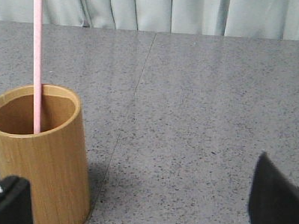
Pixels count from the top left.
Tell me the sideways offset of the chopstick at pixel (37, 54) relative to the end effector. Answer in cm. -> 8.8cm left
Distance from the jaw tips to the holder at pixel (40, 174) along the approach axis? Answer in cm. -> roughly 17.0cm
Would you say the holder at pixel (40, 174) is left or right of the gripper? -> left
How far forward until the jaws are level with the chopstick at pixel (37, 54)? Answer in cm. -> roughly 22.6cm
